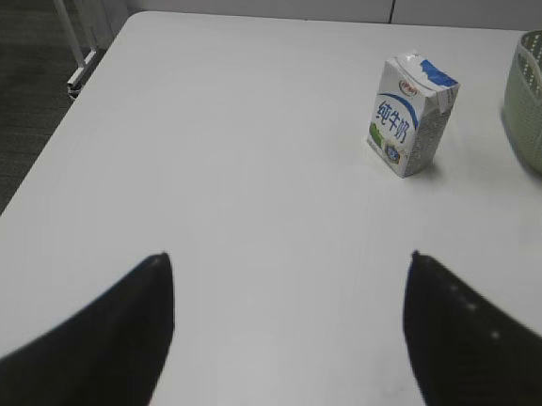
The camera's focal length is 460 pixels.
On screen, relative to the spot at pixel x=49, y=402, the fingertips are higher.
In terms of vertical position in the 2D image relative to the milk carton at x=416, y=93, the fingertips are further down.
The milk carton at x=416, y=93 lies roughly 33.9cm from the fingertips.
